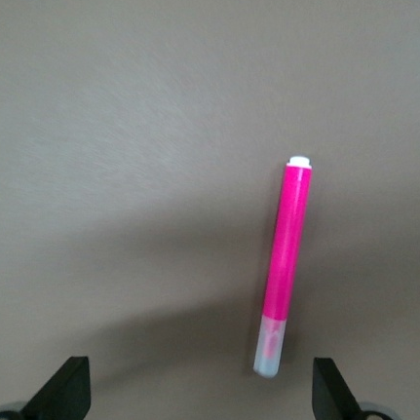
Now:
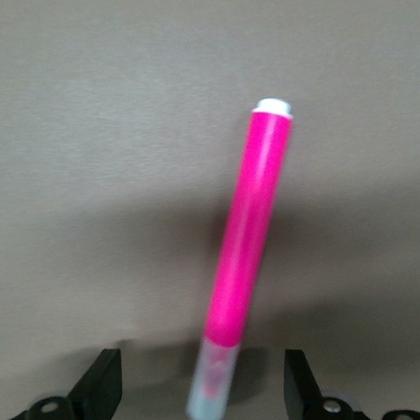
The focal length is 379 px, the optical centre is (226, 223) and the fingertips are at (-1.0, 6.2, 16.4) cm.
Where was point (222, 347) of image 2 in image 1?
[276, 321]
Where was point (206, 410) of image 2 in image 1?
[267, 366]
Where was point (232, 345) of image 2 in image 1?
[283, 319]
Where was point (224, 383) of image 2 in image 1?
[278, 346]
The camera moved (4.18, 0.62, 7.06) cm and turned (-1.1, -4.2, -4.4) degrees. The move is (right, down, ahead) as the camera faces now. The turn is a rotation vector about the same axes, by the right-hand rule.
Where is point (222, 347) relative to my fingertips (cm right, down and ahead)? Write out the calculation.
Same point in image 1: (276, 321)
Lens distortion: small
Corrected for the turn = (276, 321) rotated by (1.1, 4.2, 4.4) degrees = (297, 319)
Disparity in x = 297 - 222 = 75 px
Pixels from centre = 297 - 226 = 71 px
Depth = (focal length × move right - pixels from centre × move ahead) / disparity = (379 × 4.18 - 71 × 7.06) / 75 = (1584.22 - 501.26) / 75 = 1082.96 / 75 = 14.4 cm
Right of the camera = (x - centre x) × depth / focal length = (222 - 226) × 14.4 / 379 = -0.2 cm
Down from the camera = (y - centre y) × depth / focal length = (347 - 223) × 14.4 / 379 = 4.7 cm
Offset = (right, down, depth) - fingertips = (-0.2, 4.7, 14.4) - (-1.0, 6.2, 16.4) = (0.8, -1.5, -2.0) cm
Would closing now pinch that exact spot? maybe
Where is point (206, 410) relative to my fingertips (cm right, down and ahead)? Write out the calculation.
Same point in image 1: (267, 366)
Lens distortion: small
Corrected for the turn = (267, 366) rotated by (1.1, 4.2, 4.4) degrees = (284, 363)
Disparity in x = 284 - 206 = 78 px
Pixels from centre = 284 - 226 = 58 px
Depth = (focal length × move right - pixels from centre × move ahead) / disparity = (379 × 4.18 - 58 × 7.06) / 78 = (1584.22 - 409.48) / 78 = 1174.74 / 78 = 15.1 cm
Right of the camera = (x - centre x) × depth / focal length = (206 - 226) × 15.1 / 379 = -0.8 cm
Down from the camera = (y - centre y) × depth / focal length = (410 - 223) × 15.1 / 379 = 7.5 cm
Offset = (right, down, depth) - fingertips = (-0.8, 7.5, 15.1) - (-1.0, 6.2, 16.4) = (0.2, 1.3, -1.3) cm
Would closing now pinch that exact spot? maybe
